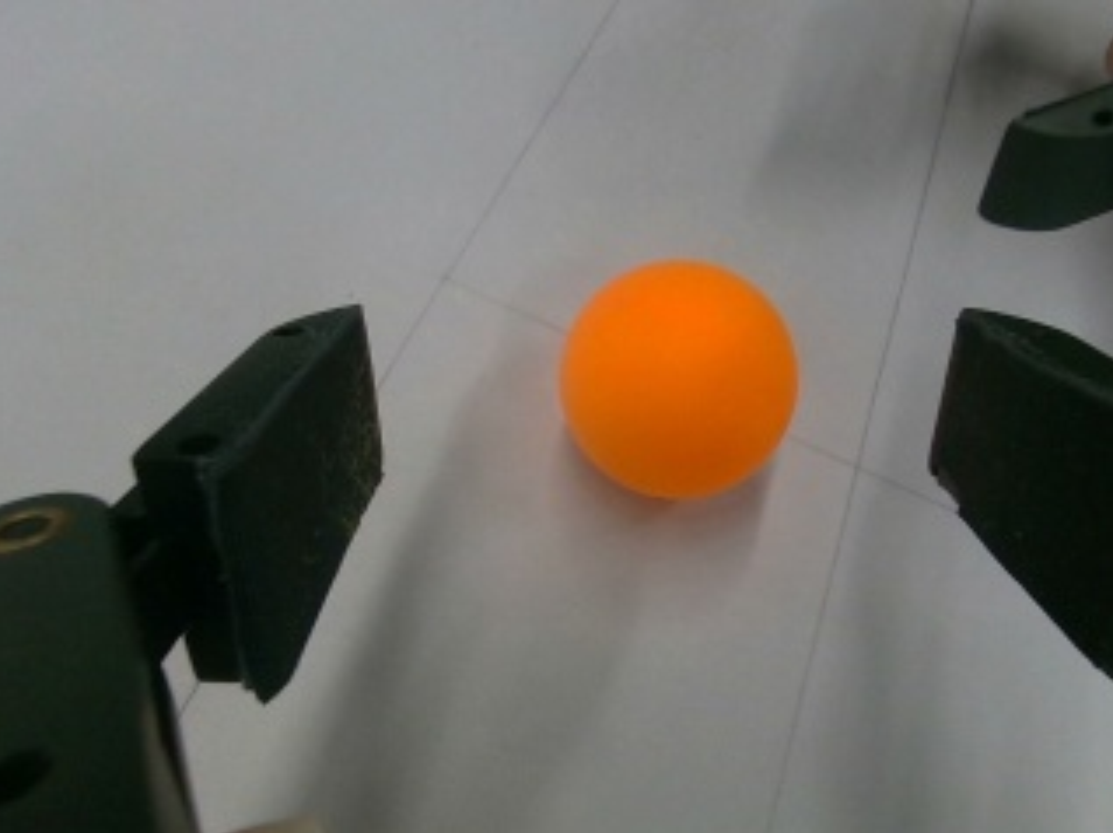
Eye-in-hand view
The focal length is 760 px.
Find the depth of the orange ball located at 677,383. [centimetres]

The camera is 11.3 cm from the orange ball located at 677,383.

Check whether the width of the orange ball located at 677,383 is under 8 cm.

Yep.

